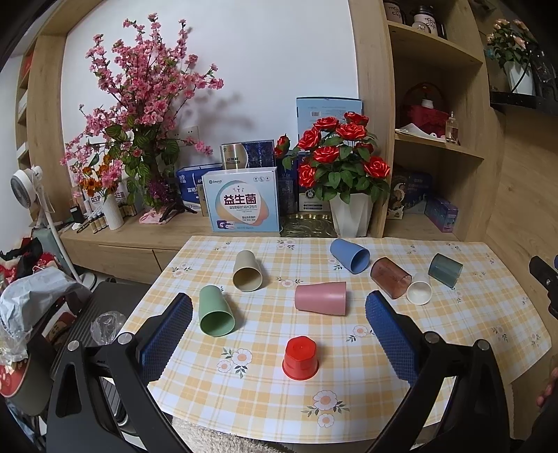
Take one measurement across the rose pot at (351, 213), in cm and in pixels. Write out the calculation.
Physical size ≈ 13.2 cm
Edge pixels: (332, 218), (371, 214)
Size in pixels = √((371 − 332)² + (218 − 214)²) = 39 px
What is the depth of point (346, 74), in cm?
69.4
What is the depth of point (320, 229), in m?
0.809
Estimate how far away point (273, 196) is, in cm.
74.0
